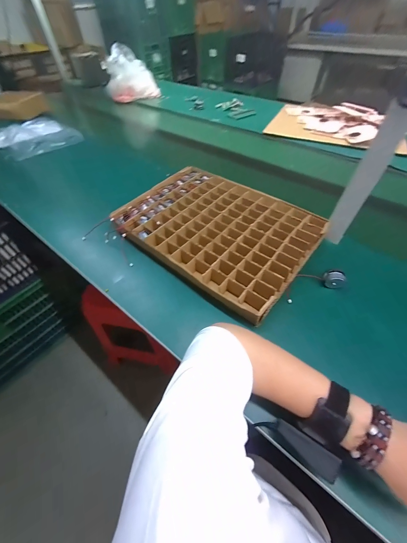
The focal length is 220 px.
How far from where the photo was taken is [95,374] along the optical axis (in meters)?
1.04

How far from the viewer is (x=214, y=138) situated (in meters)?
0.93

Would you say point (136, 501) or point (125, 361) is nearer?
point (136, 501)

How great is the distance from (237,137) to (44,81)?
6.833 feet

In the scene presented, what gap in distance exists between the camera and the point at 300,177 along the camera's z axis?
68.1cm

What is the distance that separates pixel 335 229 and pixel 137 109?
1.18m

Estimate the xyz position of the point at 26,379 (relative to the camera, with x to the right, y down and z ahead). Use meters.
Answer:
(-0.839, 0.512, 1.028)

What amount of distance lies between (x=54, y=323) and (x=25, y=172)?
2.178 ft

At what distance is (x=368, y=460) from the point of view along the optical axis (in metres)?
0.22

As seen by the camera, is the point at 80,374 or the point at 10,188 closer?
the point at 10,188

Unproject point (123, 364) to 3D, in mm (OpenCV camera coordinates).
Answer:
(-358, 413, 969)

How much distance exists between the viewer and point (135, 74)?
1090 mm

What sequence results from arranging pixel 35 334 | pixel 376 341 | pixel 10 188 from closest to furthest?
pixel 376 341 < pixel 10 188 < pixel 35 334

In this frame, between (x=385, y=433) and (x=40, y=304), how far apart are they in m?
1.12

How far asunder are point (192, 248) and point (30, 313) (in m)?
0.84

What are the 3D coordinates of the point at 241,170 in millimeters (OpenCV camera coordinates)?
(141, -372, 803)

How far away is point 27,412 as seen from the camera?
0.99 m

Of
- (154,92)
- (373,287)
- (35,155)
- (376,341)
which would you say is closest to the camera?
(376,341)

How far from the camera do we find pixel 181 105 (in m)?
1.08

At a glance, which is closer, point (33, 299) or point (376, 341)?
point (376, 341)

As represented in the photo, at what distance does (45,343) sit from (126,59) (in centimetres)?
143.6

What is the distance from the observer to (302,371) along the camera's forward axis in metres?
0.28

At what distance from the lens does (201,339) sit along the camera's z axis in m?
0.30
